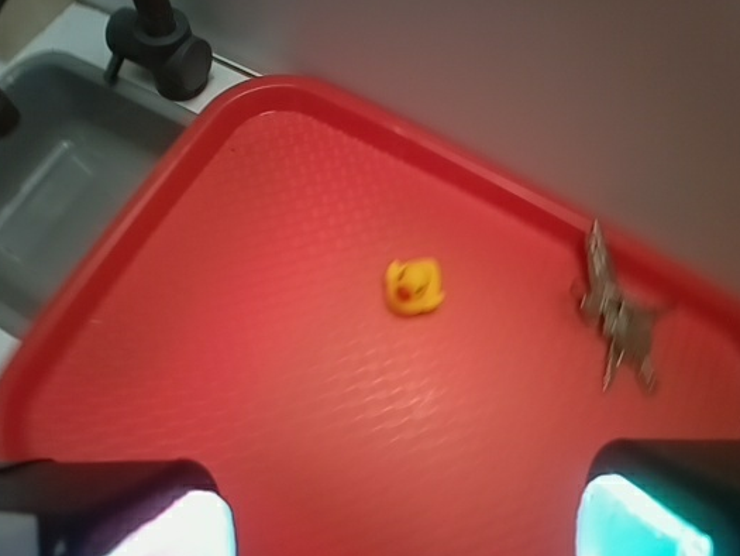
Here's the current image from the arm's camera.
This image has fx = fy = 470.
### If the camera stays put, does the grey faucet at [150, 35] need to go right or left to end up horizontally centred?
right

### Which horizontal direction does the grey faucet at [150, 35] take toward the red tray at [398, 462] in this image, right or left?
right

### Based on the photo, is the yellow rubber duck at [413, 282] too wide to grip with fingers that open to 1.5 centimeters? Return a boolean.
true

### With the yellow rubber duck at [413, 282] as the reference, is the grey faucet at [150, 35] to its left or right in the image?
left

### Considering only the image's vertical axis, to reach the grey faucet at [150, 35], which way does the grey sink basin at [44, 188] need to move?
up

